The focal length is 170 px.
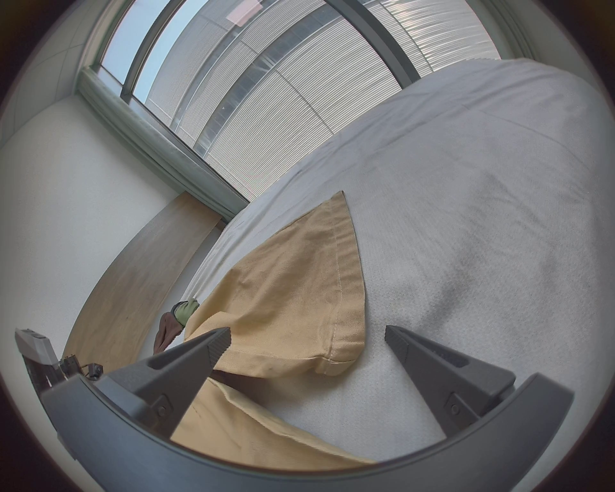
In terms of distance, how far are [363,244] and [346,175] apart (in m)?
0.179

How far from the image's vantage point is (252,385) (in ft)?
0.405

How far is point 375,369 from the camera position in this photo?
0.076 m

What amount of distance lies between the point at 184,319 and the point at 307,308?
18.69 inches

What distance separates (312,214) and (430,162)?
0.173 meters

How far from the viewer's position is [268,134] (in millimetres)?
1002

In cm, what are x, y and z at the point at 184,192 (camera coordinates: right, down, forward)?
(-100.0, -44.6, 113.1)

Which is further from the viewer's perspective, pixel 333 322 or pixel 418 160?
pixel 418 160

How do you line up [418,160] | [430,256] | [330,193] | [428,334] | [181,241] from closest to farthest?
[428,334]
[430,256]
[418,160]
[330,193]
[181,241]

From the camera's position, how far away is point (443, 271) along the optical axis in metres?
0.082

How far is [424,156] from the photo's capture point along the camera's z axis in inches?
6.24

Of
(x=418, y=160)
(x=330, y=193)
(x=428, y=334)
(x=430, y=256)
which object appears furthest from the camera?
(x=330, y=193)

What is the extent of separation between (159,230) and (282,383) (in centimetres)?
126.7

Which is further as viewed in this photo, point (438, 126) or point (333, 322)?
point (438, 126)

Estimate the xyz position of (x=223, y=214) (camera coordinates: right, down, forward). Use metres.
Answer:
(-0.679, -0.264, 1.251)

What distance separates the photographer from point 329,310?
4.68 inches

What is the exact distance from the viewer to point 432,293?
0.080 meters

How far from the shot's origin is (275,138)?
101.5 centimetres

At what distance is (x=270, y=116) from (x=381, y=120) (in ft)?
2.876

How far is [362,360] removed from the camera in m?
0.084

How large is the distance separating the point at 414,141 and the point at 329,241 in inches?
8.00

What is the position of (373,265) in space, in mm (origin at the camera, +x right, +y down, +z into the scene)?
(53, 15, 125)

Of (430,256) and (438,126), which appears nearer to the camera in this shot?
(430,256)
